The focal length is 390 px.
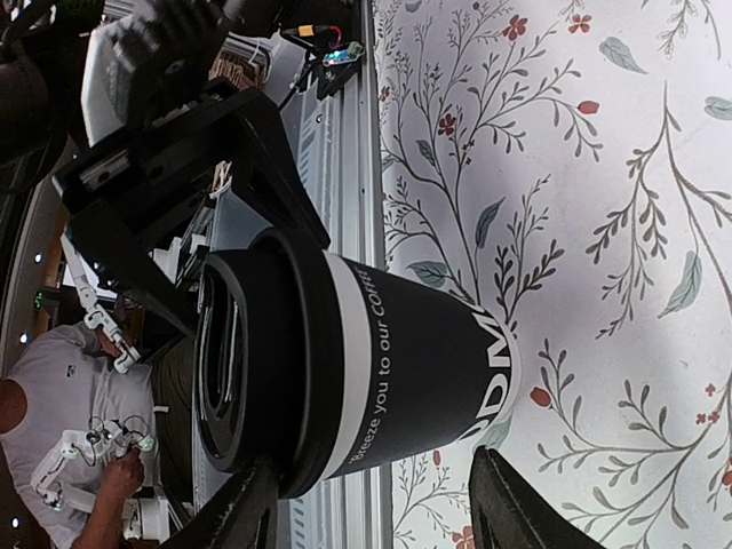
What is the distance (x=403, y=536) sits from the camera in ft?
0.631

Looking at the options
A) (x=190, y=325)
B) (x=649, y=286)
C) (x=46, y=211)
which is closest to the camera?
(x=649, y=286)

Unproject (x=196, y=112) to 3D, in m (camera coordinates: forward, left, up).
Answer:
(0.158, 0.079, 0.074)

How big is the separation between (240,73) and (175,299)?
0.614 meters

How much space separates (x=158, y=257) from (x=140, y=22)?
0.972 metres

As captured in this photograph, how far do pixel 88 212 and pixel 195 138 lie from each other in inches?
2.31

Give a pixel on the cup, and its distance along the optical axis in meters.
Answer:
[378, 356], 0.101 meters

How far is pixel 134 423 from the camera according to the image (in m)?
0.839

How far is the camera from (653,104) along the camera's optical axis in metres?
0.123

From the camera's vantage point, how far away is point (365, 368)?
0.097 meters

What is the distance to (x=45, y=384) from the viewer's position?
0.763 meters

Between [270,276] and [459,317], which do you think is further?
[459,317]

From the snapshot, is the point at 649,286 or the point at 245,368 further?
the point at 649,286

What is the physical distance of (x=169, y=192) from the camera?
0.182 m

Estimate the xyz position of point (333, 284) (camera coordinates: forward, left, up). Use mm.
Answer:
(101, 9, -3)

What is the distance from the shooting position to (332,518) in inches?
9.77

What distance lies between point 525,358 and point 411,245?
0.104 m

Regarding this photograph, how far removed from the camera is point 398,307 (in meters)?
0.115
